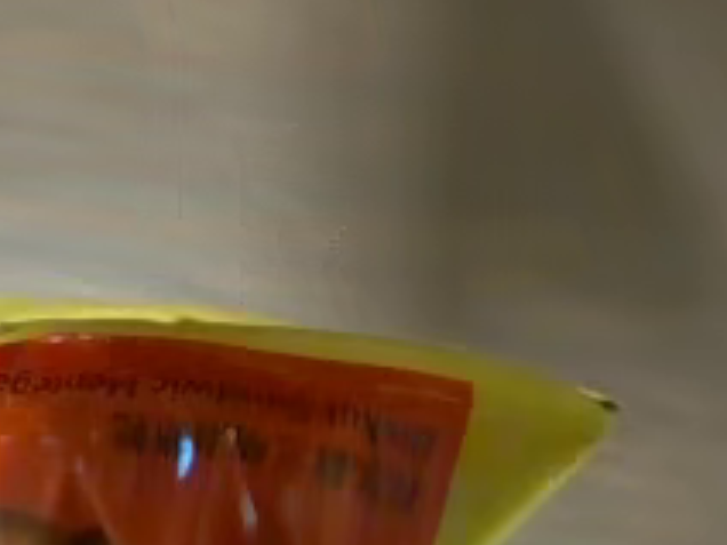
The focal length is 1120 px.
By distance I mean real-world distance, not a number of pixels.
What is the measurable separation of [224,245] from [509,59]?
0.066 m

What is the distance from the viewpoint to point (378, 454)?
82 millimetres

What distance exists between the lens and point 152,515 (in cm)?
7.7

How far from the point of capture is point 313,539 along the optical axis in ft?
0.258

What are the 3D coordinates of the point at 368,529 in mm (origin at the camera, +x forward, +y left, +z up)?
(80, 0, -18)

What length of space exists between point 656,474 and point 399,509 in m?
0.160

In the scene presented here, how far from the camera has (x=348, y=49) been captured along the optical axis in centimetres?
22.3

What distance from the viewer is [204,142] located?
22.3cm

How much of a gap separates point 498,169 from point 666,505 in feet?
0.236

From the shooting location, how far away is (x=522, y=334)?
0.228 meters

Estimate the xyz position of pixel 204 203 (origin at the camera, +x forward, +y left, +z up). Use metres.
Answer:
(0.224, 0.033, 0.014)

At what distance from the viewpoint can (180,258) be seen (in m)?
0.224

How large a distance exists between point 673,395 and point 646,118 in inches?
2.10

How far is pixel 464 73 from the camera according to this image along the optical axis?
8.82 inches

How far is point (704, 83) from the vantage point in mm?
226

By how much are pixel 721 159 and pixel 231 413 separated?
16.8 centimetres

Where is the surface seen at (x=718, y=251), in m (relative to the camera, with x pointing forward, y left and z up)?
(0.228, -0.065, 0.004)
